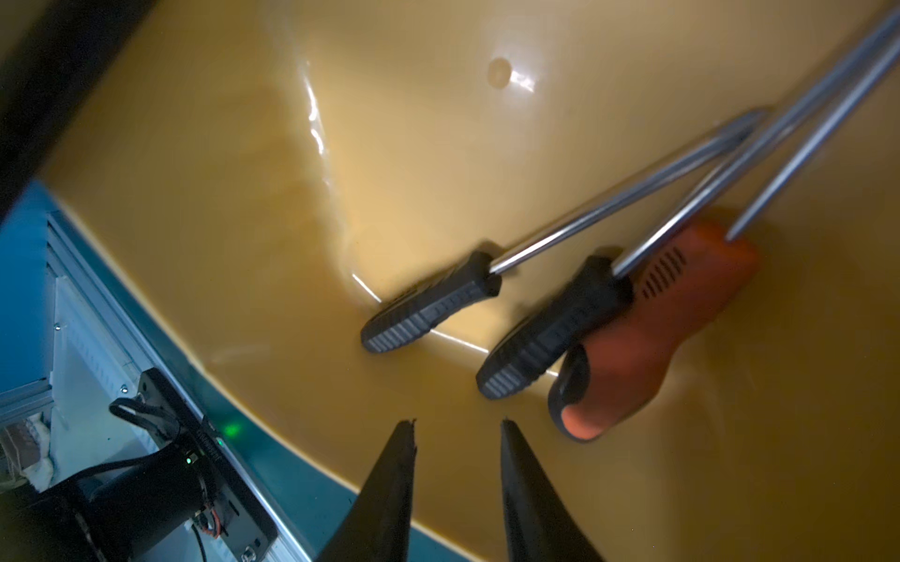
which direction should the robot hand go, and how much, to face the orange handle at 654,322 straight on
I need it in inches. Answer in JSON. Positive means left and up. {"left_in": -2.3, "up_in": 1.4}
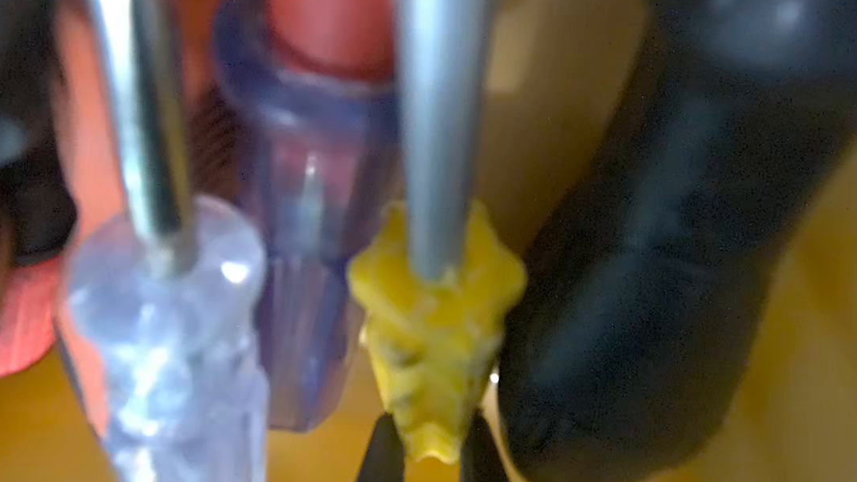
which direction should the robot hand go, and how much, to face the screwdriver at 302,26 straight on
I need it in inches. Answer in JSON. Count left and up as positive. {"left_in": 0.5, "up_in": 2.9}
